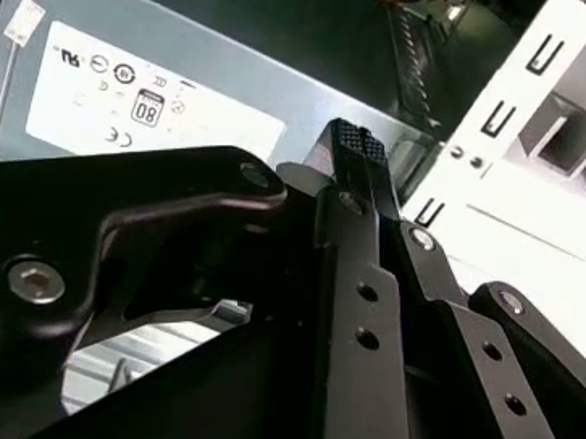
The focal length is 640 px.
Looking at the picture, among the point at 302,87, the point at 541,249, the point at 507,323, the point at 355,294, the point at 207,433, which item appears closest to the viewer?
the point at 207,433

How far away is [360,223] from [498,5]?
0.337 ft

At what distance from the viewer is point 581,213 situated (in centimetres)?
40.1

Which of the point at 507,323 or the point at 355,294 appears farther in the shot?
the point at 507,323

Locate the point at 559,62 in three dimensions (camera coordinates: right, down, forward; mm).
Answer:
(74, -44, 173)

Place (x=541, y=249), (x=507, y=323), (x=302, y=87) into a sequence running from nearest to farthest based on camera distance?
(x=507, y=323), (x=302, y=87), (x=541, y=249)

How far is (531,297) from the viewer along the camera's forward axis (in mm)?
443

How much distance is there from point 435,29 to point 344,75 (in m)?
0.116

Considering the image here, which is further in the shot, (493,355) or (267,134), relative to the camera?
(267,134)

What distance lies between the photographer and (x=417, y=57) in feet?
0.873

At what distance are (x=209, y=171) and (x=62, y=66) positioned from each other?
0.118m

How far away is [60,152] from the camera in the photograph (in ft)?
0.721

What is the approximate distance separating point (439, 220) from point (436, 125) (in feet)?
0.109

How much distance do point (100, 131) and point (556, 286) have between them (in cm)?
34.0

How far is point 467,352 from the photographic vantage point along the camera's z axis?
91mm

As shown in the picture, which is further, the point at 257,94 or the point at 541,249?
the point at 541,249

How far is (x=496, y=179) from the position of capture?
39.3 centimetres

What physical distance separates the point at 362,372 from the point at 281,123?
139 millimetres

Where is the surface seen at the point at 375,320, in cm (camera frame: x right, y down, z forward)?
(1.1, 1.4, 8.9)

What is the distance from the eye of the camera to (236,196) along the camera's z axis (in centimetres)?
10.5

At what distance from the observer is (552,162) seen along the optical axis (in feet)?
1.096

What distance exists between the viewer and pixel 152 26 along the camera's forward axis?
0.632ft

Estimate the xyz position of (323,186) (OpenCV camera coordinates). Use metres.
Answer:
(0.006, -0.007, 0.131)
